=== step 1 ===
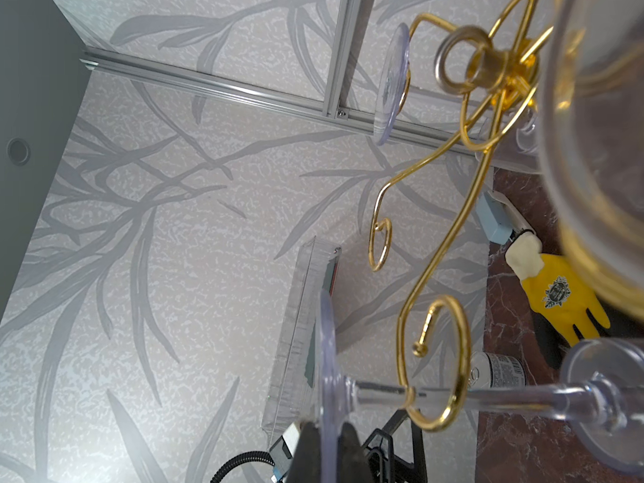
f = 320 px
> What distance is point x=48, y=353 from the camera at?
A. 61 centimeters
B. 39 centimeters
A
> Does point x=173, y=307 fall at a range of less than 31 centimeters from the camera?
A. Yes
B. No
B
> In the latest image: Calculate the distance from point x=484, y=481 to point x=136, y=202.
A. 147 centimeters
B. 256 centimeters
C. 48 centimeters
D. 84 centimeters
D
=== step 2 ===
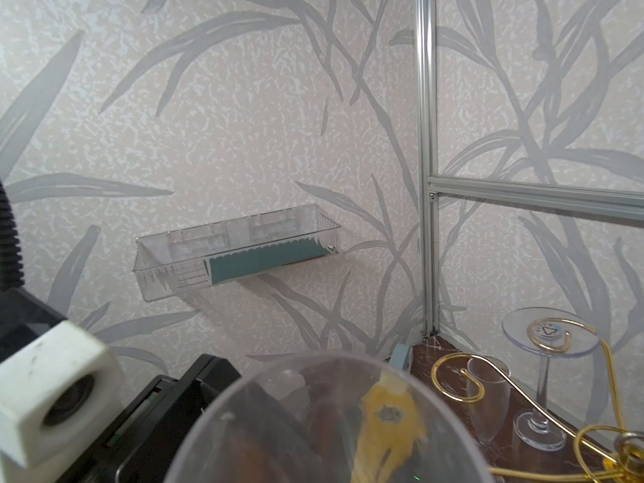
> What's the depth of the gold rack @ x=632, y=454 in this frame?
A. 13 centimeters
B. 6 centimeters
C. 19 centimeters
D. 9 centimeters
C
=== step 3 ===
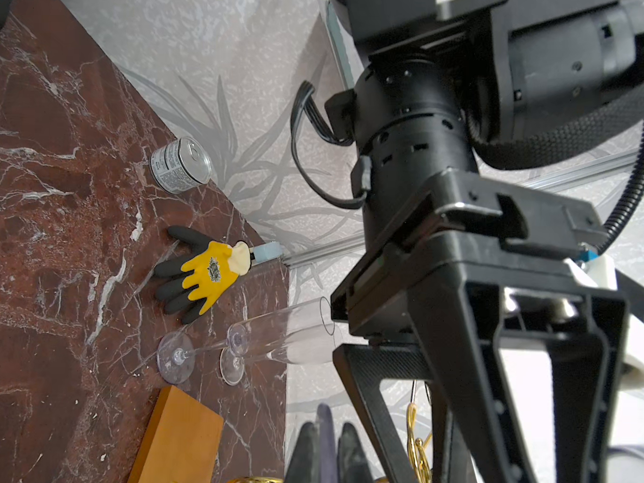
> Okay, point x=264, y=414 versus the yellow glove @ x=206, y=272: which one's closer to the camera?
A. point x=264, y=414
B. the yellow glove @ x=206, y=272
B
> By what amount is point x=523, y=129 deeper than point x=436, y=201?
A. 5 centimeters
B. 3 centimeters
A
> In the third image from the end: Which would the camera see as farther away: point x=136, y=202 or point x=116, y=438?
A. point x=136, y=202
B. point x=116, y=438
A
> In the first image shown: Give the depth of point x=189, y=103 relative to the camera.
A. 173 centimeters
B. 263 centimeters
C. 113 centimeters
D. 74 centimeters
D
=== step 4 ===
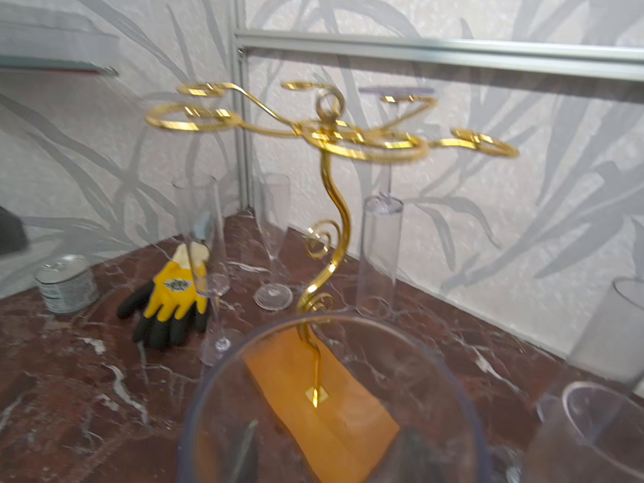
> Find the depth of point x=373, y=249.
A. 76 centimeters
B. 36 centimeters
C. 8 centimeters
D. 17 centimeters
B
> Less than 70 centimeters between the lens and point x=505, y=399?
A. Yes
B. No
A
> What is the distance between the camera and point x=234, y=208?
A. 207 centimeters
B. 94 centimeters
B
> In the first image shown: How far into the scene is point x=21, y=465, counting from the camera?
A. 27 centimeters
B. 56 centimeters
B
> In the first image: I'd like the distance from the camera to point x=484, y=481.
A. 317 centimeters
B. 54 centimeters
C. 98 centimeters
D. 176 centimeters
B
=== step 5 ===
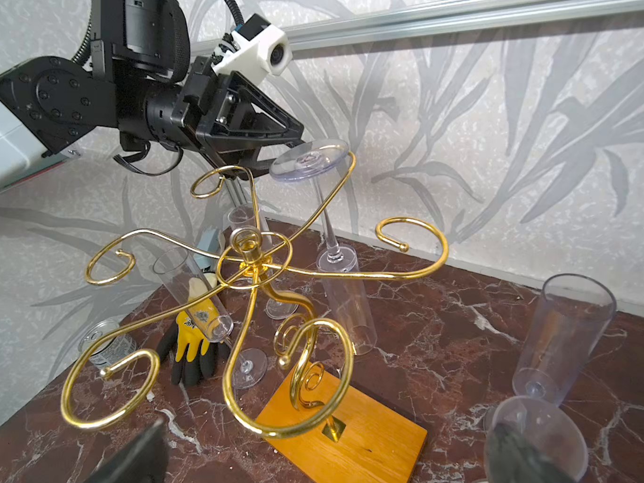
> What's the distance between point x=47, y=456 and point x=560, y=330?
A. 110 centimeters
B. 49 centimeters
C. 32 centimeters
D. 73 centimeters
D
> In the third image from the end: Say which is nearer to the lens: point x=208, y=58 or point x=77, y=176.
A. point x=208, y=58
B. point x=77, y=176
B
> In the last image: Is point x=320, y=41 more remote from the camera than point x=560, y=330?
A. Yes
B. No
A
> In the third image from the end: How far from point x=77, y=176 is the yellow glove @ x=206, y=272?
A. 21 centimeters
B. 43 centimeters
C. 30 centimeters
A
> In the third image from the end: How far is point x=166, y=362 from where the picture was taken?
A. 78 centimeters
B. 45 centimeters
B
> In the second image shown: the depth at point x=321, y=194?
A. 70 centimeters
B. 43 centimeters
A
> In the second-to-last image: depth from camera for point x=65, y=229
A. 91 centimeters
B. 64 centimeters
B
